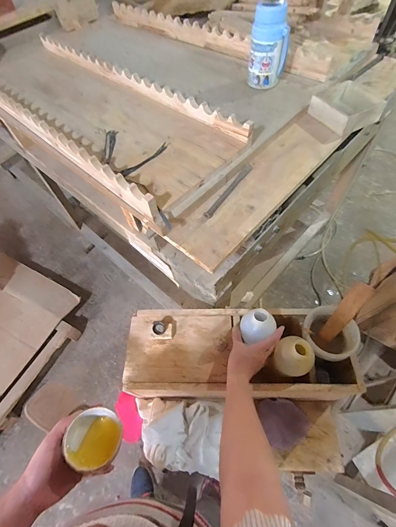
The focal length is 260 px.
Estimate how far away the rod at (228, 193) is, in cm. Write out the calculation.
Opposite edges: (250, 165), (205, 218)
True size ≈ 17.6 cm
Size in pixels = √((250 − 205)² + (218 − 165)²) = 70 px
Depth = focal length × true size / size in pixels = 260 × 17.6 / 70 = 65.4 cm
